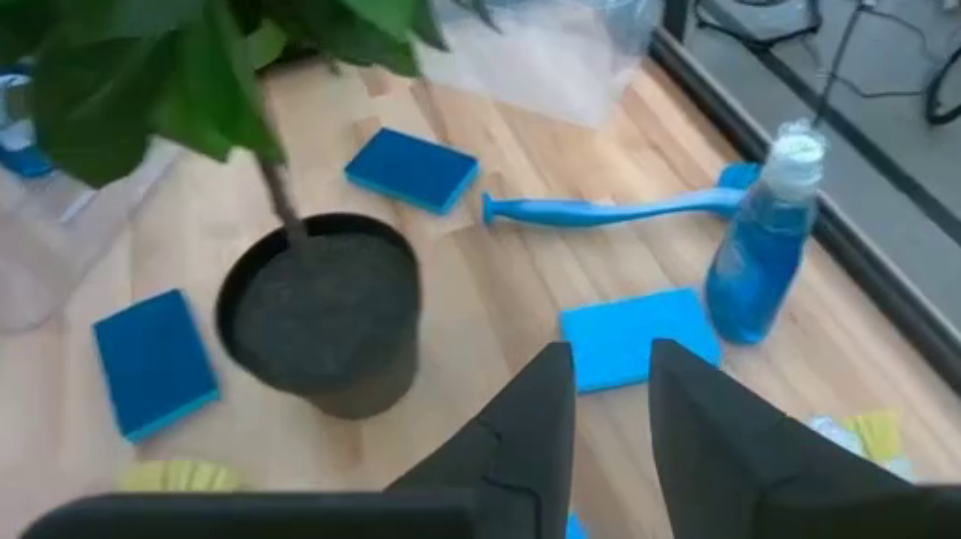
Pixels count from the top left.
Putting the blue sponge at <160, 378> into the spot the bottle at <759, 255> currently occupies means moving it which way in the image, left or right?
a: right
b: left
a
If I'm looking into the lens and want the bottle at <759, 255> moved next to the blue sponge, do I move it to my right or left?
a: left
b: right
b
With a gradient filter shading the lower part of the frame, which of the bottle at <759, 255> or the blue sponge receives heavier shading?
a: the blue sponge
b: the bottle
a
